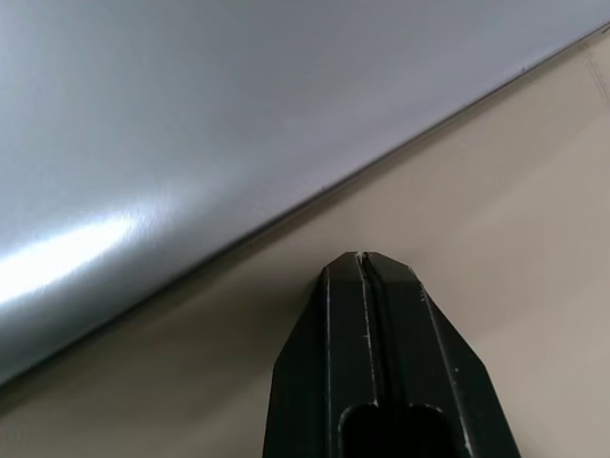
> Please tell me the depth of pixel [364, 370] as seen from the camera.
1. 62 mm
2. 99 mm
1. 62 mm
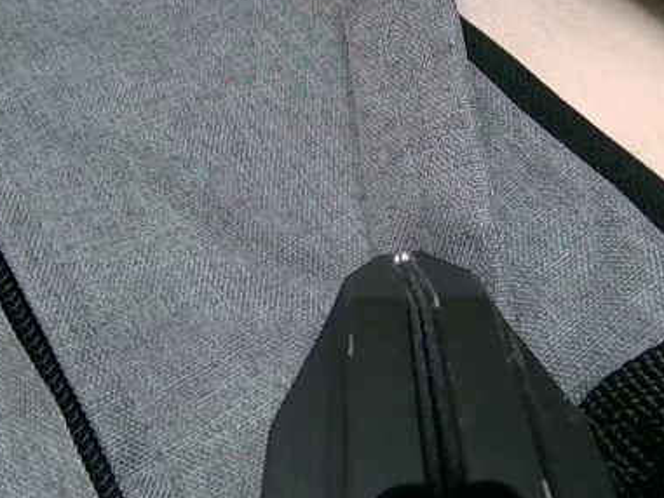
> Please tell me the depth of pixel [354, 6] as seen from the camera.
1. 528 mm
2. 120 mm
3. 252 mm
2. 120 mm
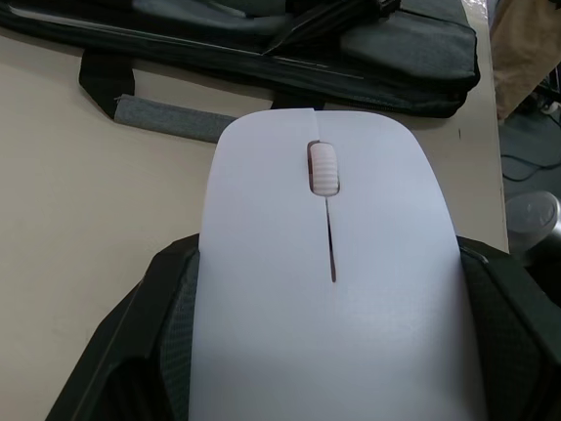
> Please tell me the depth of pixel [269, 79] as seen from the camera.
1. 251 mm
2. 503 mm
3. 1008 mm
1. 251 mm
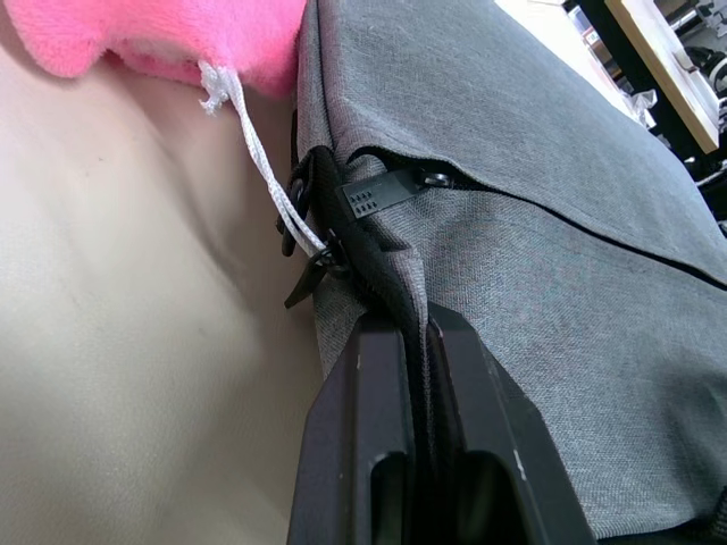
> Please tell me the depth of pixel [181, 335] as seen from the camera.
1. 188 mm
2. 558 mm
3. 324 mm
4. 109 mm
4. 109 mm
